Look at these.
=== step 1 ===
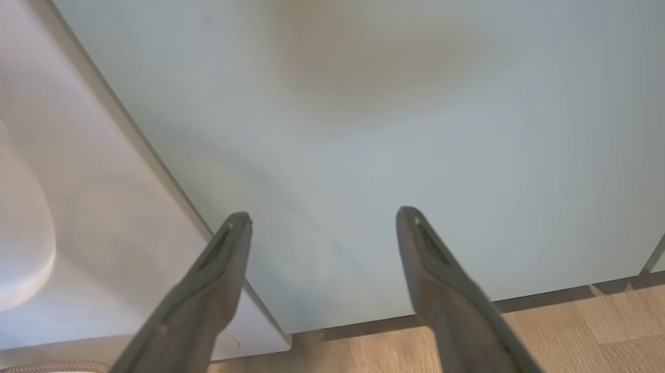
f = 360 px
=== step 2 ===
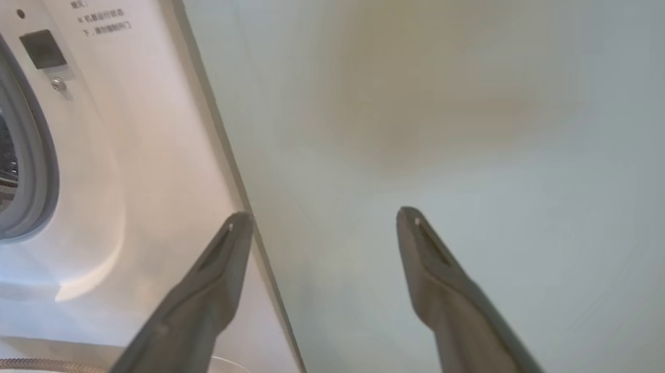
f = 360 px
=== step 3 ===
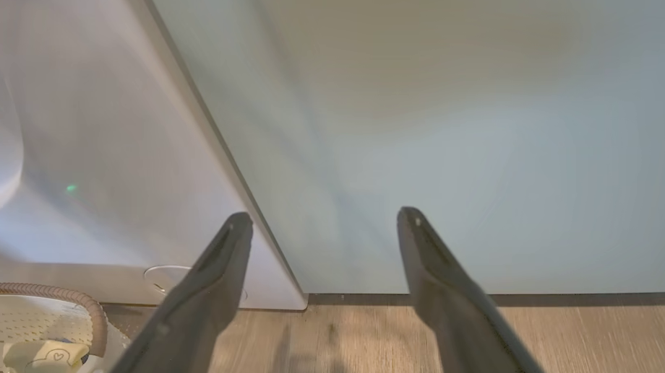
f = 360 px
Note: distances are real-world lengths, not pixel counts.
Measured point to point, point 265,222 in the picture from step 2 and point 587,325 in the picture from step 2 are 28.3cm apart.
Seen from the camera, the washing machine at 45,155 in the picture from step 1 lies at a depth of 23.5cm.
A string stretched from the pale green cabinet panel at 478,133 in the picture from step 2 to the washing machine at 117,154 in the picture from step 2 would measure 23.2cm.
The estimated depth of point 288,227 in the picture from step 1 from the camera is 30.4cm.
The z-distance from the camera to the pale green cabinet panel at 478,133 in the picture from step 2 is 19.8cm.
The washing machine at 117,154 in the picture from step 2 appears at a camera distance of 23.5cm.
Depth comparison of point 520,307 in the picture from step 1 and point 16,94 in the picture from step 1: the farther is point 520,307 in the picture from step 1.
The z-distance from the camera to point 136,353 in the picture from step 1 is 6.3cm.
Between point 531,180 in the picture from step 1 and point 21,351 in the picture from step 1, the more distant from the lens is point 21,351 in the picture from step 1.
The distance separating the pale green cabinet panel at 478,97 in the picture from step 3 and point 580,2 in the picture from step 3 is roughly 5.3cm.
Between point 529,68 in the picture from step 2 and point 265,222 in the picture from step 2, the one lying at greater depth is point 265,222 in the picture from step 2.
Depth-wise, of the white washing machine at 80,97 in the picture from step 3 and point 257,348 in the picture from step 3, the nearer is the white washing machine at 80,97 in the picture from step 3.
